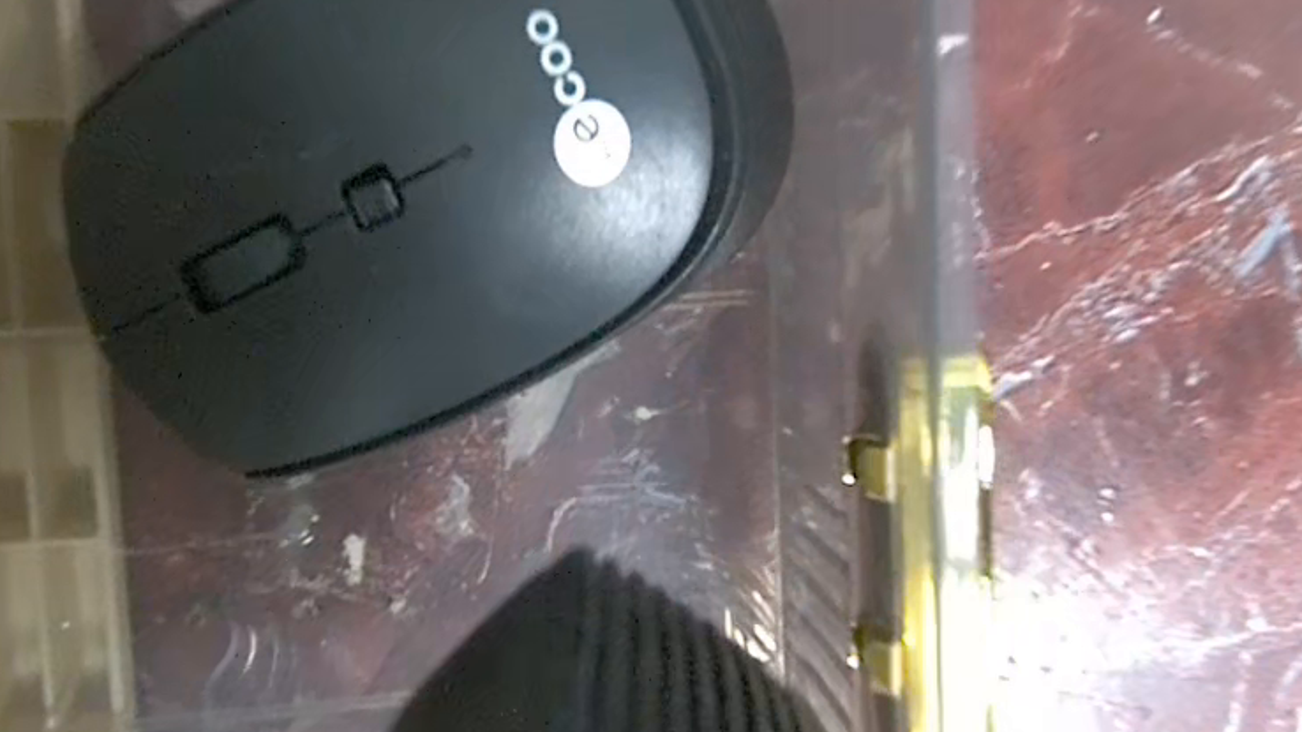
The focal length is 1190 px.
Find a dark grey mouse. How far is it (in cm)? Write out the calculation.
Pixel: (450, 147)
Opposite edges: (92, 320), (770, 7)
Size in pixels = √((770 − 92)² + (320 − 7)²) = 747 px
Actual size ≈ 9.6 cm
Depth = focal length × actual size / size in pixels = 1190 × 9.6 / 747 = 15.3 cm
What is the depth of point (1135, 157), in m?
0.196
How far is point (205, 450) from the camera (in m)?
0.157
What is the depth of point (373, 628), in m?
0.194
